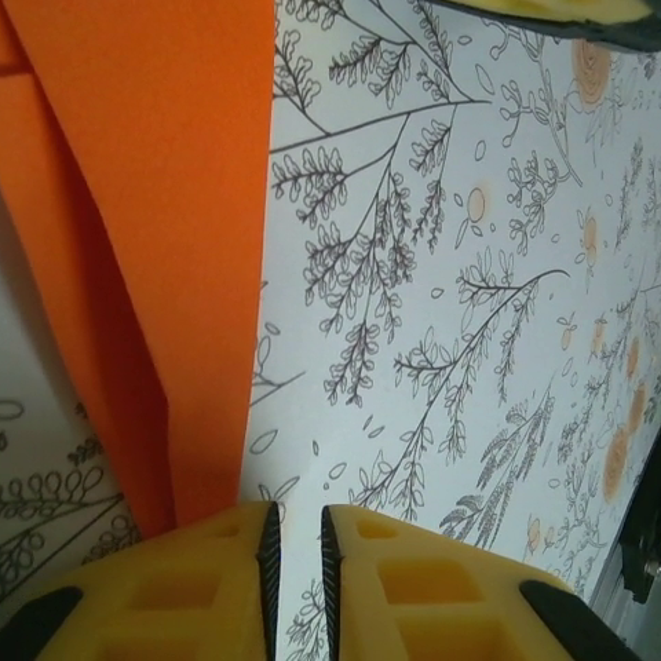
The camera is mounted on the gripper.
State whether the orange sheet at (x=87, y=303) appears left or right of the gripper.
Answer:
left
